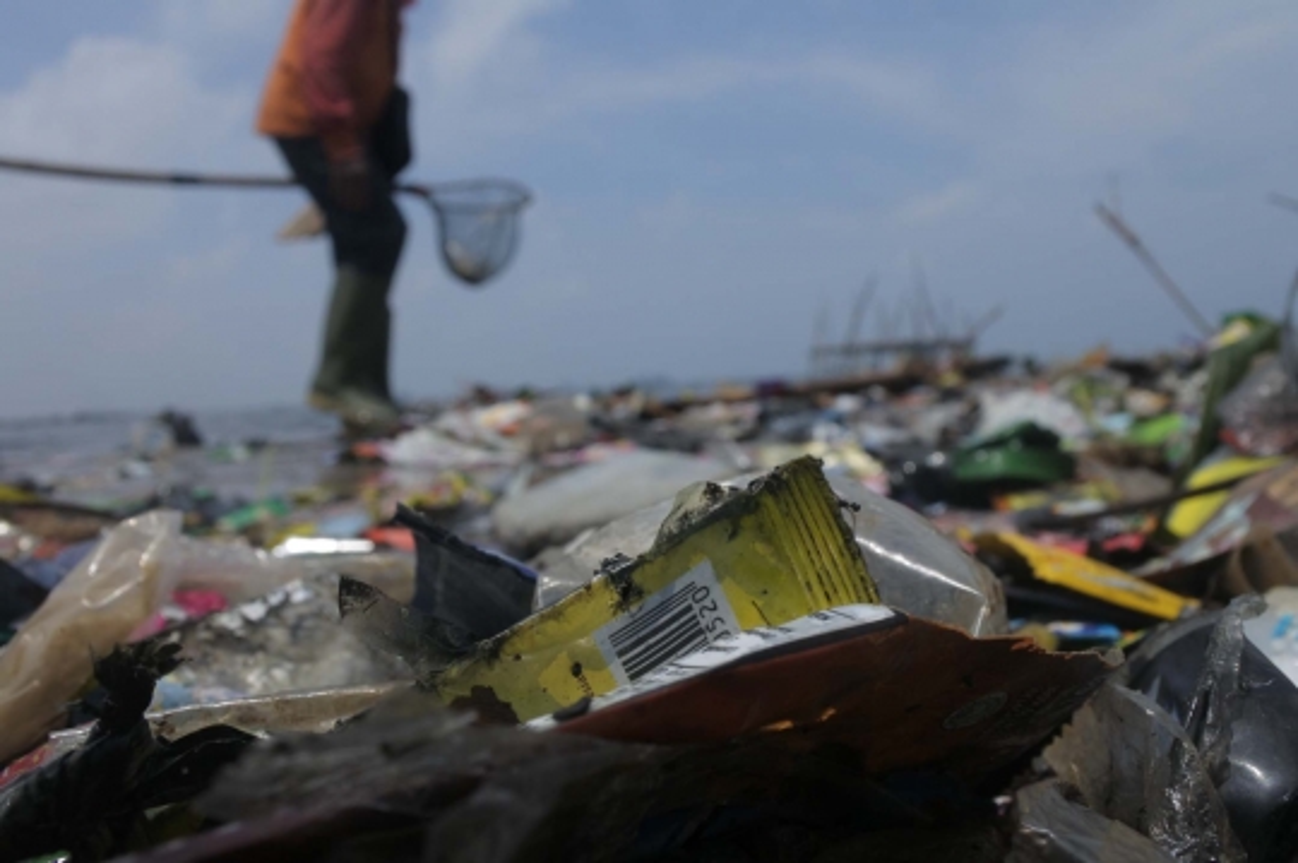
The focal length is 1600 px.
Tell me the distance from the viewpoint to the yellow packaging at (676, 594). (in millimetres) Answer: 486 mm
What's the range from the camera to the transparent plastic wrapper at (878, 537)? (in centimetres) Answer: 57.3 cm
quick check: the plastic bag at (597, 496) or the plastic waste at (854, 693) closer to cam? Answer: the plastic waste
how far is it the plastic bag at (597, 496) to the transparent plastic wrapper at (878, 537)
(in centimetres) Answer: 36.1 cm
